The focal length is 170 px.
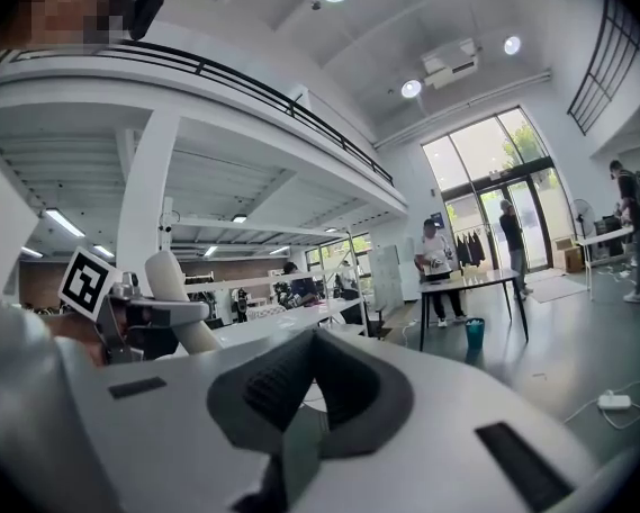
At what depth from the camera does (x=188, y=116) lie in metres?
0.832

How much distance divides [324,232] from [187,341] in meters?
1.745

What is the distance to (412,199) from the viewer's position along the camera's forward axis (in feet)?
15.105

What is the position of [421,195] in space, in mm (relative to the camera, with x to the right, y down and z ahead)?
(3013, -1778, 4419)

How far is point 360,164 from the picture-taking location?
8.354ft

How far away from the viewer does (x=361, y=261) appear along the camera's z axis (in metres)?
6.235

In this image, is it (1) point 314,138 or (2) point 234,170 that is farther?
(2) point 234,170

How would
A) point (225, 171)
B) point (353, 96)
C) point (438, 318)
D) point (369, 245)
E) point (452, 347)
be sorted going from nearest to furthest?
point (452, 347)
point (225, 171)
point (438, 318)
point (353, 96)
point (369, 245)

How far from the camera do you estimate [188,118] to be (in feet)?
2.758

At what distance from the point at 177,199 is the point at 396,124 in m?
6.320

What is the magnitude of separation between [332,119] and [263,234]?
12.259ft

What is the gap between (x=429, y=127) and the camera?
151.61 inches

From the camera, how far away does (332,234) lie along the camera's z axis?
6.426ft

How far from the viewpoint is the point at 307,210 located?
3.883 metres

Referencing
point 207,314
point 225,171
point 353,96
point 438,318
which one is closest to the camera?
point 207,314

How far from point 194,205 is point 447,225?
5900 mm

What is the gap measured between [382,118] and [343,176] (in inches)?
175.13

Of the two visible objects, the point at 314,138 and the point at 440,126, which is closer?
the point at 314,138

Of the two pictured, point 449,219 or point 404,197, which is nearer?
point 449,219

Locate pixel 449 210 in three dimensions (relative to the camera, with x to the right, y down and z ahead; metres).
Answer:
(3.707, -1.250, 4.081)

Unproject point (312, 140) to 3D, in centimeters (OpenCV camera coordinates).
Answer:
(-8.5, -136.6, 173.0)

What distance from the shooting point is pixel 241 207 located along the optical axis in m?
3.009

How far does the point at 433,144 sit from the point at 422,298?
5210 mm
